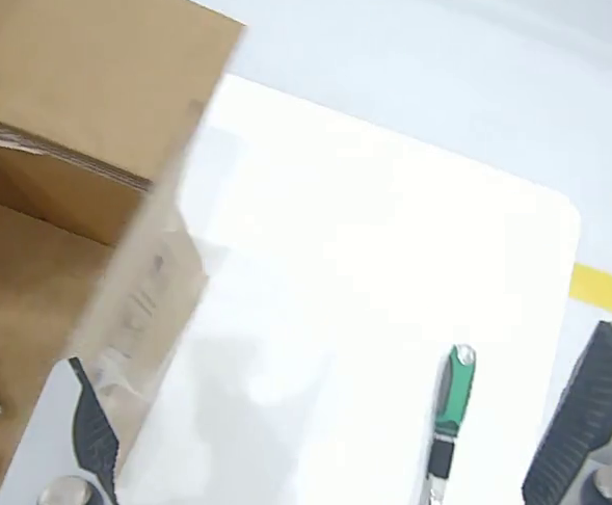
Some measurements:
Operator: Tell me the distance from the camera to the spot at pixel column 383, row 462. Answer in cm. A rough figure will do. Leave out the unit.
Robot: 42
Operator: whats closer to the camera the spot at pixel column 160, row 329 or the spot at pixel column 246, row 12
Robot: spot at pixel column 160, row 329
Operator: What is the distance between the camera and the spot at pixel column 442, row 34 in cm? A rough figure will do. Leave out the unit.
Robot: 143
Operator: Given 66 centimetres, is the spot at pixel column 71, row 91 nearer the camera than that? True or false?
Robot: True.
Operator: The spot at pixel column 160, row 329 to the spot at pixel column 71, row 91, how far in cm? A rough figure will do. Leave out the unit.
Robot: 17
